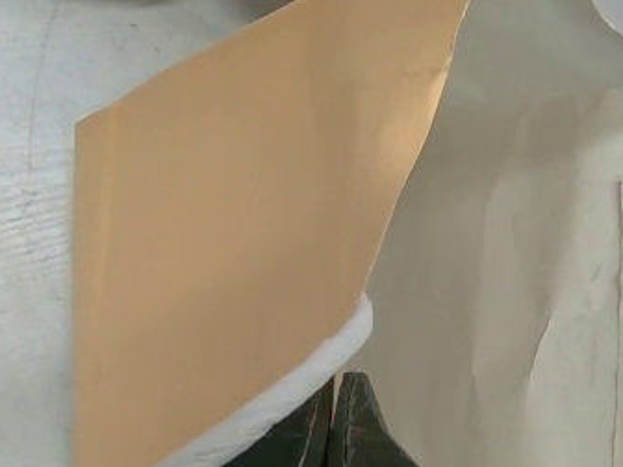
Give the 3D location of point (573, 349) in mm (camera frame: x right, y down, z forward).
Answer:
(85, 37, 229)

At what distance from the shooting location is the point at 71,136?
38.7cm

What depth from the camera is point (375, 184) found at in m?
0.142

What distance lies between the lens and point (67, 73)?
39.0 centimetres

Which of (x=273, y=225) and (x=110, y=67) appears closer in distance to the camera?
(x=273, y=225)

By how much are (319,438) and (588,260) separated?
0.501 feet

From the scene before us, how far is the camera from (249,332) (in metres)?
0.182

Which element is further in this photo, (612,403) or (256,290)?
(612,403)

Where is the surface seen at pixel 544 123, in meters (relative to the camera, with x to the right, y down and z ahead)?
(0.071, -0.034, 0.222)

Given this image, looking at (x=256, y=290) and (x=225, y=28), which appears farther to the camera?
(x=225, y=28)

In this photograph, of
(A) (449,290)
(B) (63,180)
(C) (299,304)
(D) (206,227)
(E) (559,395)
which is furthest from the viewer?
(B) (63,180)

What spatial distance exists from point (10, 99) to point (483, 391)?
10.81 inches

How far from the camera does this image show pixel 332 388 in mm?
127

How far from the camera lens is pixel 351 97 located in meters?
0.153

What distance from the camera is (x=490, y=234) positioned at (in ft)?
0.818

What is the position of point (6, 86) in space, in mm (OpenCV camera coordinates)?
(-151, -72, 379)

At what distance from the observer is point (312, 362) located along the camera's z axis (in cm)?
12.2

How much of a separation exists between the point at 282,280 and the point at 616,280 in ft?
0.365

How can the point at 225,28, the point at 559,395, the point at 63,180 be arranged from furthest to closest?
the point at 225,28 > the point at 63,180 > the point at 559,395

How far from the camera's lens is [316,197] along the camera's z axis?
0.531ft

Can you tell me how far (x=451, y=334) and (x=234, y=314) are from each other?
10.1 centimetres

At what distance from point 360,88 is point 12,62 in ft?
0.936

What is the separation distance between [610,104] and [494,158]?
0.042m
